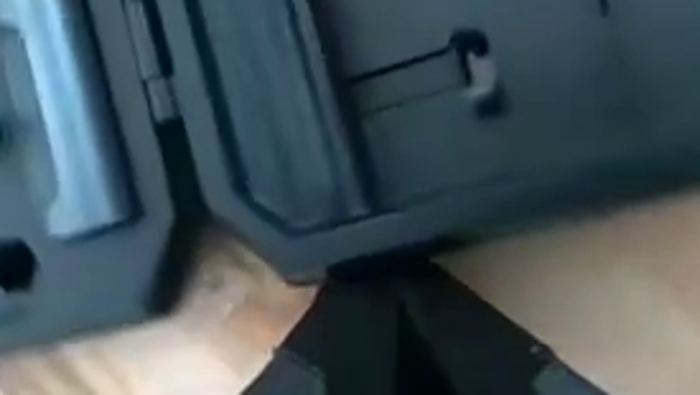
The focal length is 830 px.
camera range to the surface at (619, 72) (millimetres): 94
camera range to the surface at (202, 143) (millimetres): 101
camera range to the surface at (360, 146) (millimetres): 102
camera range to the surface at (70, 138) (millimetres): 104
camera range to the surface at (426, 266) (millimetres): 96
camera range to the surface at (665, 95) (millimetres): 93
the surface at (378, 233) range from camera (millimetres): 96
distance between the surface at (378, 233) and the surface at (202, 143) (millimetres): 25
